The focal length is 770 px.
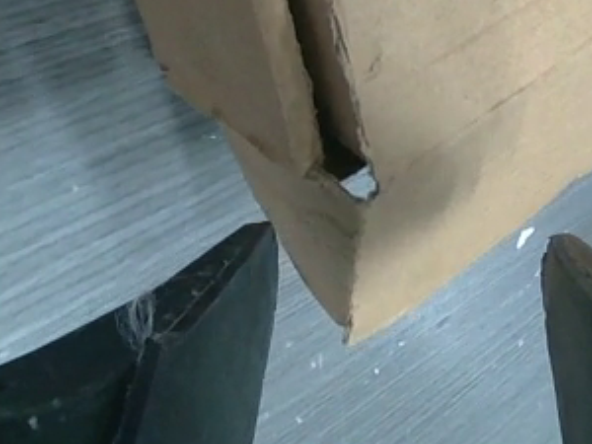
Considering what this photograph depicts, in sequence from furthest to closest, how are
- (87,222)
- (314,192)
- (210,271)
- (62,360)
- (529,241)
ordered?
(529,241), (87,222), (314,192), (210,271), (62,360)

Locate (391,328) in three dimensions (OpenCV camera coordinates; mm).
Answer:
(35, 38, 284)

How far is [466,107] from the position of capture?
143mm

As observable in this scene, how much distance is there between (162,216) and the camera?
0.202 metres

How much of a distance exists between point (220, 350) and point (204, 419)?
0.011 meters

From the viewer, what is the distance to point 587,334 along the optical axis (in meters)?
0.105

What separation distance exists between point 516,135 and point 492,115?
14mm

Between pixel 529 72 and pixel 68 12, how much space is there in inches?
3.78

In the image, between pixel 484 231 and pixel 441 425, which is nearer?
pixel 484 231

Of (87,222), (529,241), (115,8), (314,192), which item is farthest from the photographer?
(529,241)

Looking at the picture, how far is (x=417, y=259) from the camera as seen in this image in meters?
0.164

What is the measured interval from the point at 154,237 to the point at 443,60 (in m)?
0.099

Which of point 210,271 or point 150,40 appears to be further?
point 150,40

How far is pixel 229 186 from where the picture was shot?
0.210 m

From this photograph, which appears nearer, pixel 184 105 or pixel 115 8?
pixel 115 8

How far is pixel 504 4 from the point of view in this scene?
0.136 m

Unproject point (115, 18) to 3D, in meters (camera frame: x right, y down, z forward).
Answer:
(-0.039, -0.044, 0.170)

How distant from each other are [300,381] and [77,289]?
0.094 m

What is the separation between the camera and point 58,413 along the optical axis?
66 mm

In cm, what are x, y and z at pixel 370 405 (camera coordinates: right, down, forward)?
(2.9, 6.9, 29.8)

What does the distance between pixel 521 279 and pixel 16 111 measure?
0.740ft

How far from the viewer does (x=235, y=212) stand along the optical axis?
0.708 ft

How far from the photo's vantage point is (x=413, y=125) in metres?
0.135
